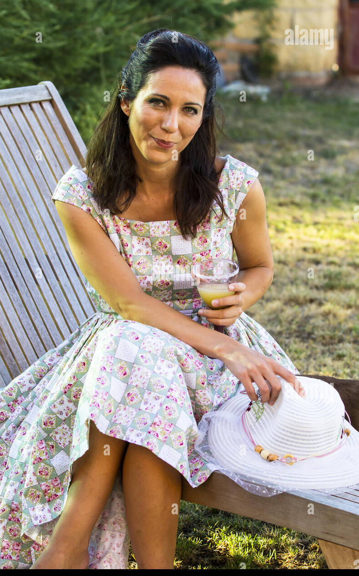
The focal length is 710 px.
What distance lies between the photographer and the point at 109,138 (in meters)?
2.60

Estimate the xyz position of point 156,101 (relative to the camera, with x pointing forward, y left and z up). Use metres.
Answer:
(2.35, 0.08, 0.61)

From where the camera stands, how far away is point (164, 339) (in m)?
2.14

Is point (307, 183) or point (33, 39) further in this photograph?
point (307, 183)

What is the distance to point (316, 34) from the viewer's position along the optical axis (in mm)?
11231

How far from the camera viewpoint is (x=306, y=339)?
432 centimetres

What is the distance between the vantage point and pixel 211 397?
2.30 m

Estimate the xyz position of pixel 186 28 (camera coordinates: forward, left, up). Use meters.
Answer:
(8.06, -0.08, 2.92)

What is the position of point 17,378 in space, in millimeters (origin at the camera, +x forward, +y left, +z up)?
(2578, 585, -329)

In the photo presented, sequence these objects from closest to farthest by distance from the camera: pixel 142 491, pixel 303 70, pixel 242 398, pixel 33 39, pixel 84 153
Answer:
pixel 142 491
pixel 242 398
pixel 84 153
pixel 33 39
pixel 303 70

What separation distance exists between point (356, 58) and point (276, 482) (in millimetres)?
11073

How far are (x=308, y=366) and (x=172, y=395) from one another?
207cm

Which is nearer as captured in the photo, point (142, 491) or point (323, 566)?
point (142, 491)

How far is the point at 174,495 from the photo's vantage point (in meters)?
2.05

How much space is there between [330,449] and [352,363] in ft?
6.41

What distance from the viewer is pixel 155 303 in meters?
2.36

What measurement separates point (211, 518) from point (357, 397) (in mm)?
873

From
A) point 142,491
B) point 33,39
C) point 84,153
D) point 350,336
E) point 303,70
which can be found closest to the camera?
point 142,491

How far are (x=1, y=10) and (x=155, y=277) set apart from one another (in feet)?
12.6

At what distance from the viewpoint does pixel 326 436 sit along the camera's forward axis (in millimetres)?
2096

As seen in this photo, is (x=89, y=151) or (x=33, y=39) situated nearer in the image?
(x=89, y=151)

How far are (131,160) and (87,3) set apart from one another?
410cm

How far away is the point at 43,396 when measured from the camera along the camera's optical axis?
245 centimetres
